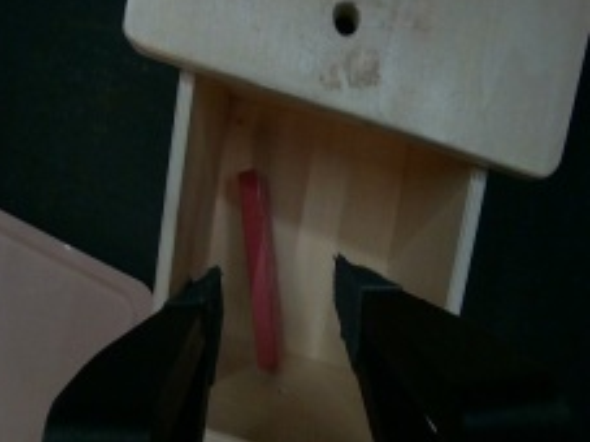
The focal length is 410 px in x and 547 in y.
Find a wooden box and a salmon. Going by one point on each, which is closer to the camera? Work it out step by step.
Wooden box: pixel (372, 9), depth ≈ 12.9 cm
Salmon: pixel (258, 256), depth ≈ 22.3 cm
Comparison: 12.9 < 22.3
Closer to the camera: wooden box
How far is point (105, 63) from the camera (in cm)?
24.5
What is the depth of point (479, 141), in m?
0.128
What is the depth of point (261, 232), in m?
0.223
